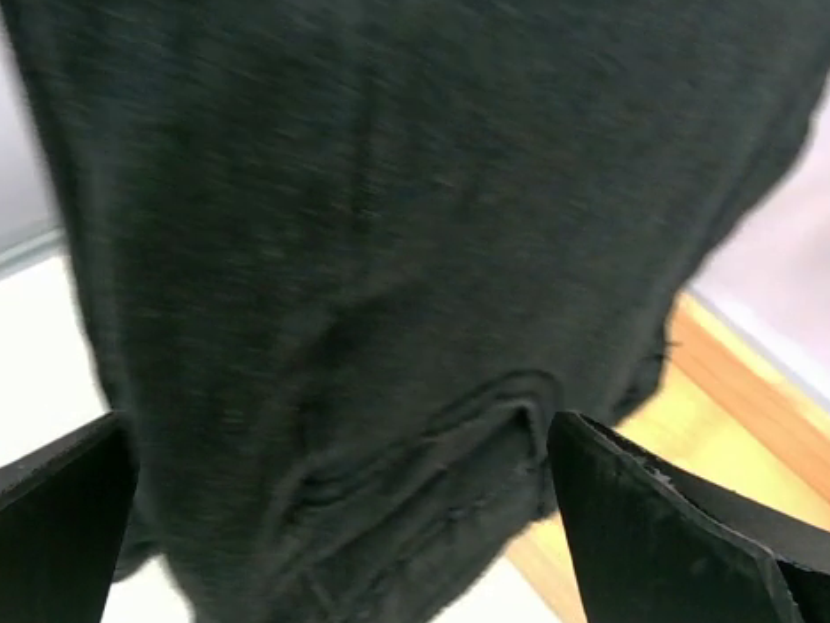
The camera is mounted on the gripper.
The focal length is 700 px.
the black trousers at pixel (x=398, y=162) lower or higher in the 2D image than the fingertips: higher
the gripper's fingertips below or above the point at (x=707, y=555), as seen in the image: above
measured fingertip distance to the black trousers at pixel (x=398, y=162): 7 centimeters
